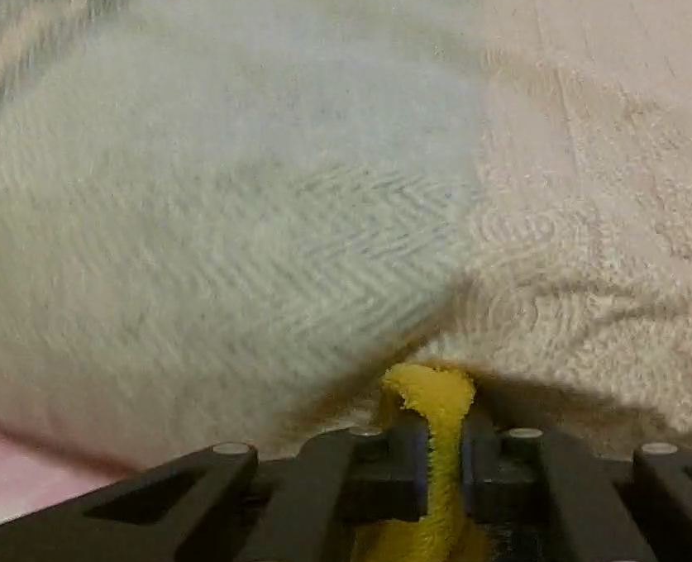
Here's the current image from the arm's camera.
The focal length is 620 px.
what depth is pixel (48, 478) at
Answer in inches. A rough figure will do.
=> 8 inches
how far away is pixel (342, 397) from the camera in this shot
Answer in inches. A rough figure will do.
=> 6 inches
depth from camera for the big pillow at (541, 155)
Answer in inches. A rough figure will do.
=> 7 inches
